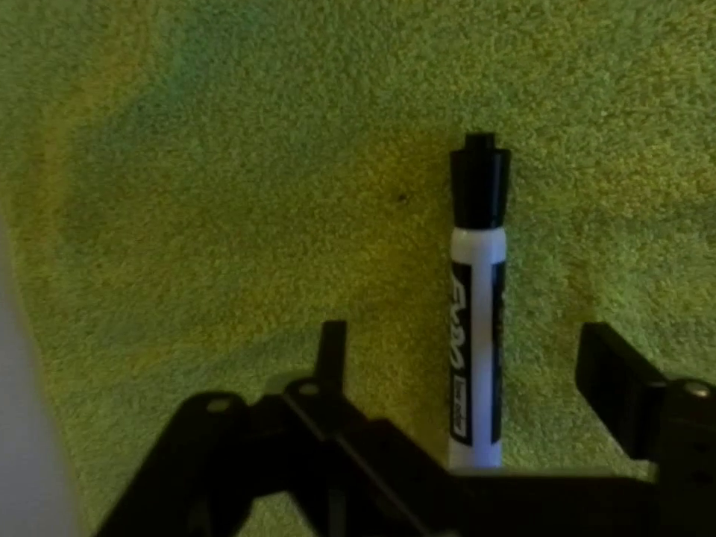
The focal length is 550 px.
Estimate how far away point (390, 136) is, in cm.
17.7
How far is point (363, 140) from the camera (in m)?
0.179
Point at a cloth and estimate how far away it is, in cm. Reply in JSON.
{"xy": [220, 186], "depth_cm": 19.2}
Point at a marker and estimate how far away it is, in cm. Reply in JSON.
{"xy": [481, 335], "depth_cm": 17.8}
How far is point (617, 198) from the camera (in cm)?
17.1
